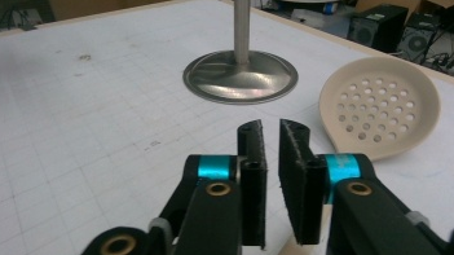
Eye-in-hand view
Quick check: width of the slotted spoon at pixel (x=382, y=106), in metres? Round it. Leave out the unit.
0.10
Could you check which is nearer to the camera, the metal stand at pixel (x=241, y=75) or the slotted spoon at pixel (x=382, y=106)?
slotted spoon
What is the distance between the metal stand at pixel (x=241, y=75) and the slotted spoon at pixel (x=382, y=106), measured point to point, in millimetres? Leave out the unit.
165
